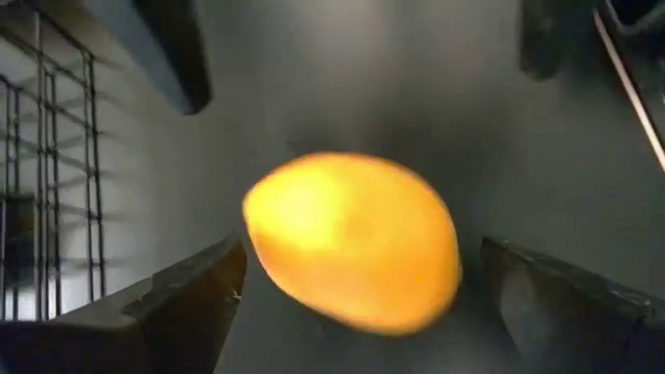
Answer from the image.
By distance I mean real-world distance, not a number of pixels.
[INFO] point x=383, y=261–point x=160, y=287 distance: 5.6 cm
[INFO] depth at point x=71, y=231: 18.6 cm
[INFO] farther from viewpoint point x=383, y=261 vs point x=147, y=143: point x=147, y=143
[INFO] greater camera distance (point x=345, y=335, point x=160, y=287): point x=345, y=335
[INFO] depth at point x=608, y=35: 14.9 cm
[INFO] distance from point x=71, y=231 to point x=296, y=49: 16.1 cm
